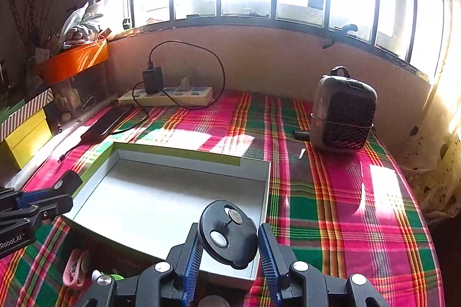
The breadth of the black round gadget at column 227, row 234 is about forty-one millimetres.
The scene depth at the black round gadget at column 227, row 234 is one hundred twelve millimetres.
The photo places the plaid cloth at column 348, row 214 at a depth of two hundred twenty-four millimetres.
